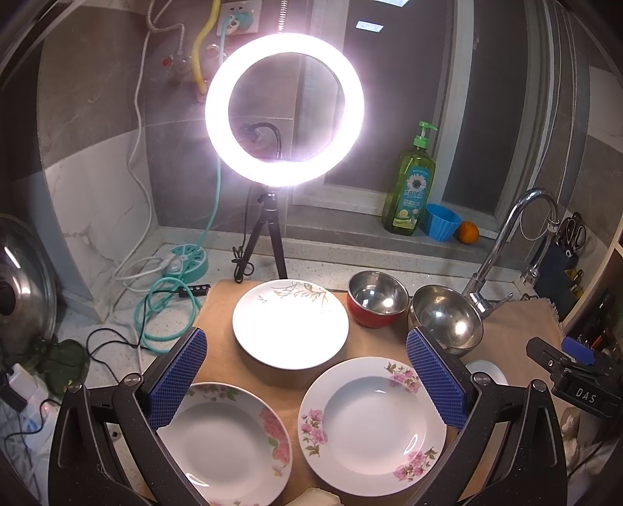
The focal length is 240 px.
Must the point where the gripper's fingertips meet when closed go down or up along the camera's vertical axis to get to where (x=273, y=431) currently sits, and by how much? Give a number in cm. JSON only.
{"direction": "down", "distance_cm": 16.5}

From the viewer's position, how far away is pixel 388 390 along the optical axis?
0.950 feet

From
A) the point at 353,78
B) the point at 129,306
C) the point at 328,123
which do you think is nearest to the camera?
the point at 353,78

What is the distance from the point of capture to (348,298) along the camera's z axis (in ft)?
1.26

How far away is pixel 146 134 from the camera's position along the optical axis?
416mm

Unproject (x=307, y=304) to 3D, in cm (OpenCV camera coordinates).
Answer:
(0.0, 8.2, 41.9)

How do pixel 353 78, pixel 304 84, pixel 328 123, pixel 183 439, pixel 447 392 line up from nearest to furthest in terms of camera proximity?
pixel 447 392
pixel 183 439
pixel 353 78
pixel 304 84
pixel 328 123

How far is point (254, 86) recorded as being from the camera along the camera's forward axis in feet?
1.20

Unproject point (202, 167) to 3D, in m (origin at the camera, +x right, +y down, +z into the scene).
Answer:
(-0.236, -0.205, 0.476)

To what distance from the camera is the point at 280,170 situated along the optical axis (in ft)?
1.20

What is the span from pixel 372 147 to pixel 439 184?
220mm

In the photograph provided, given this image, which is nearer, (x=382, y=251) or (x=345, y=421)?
(x=345, y=421)

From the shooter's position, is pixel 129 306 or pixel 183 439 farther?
pixel 129 306

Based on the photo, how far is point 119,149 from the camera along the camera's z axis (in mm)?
345

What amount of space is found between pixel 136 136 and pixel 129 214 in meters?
0.18

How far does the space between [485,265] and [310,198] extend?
0.47 m

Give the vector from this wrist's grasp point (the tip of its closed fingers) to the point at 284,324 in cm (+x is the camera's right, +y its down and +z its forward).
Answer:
(-3.7, 7.4, 25.0)

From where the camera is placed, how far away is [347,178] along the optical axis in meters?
0.62

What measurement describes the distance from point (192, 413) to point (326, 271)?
0.42 meters

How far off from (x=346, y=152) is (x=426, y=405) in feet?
1.39

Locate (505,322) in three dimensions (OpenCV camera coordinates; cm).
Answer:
(46.5, 15.1, 40.4)

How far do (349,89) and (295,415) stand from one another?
490mm

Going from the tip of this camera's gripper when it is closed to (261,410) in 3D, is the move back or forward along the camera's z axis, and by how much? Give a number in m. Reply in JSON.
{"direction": "forward", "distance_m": 0.108}

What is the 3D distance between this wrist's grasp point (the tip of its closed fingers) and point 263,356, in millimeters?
208

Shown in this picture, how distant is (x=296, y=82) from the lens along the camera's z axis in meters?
0.36

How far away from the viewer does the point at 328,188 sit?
2.028ft
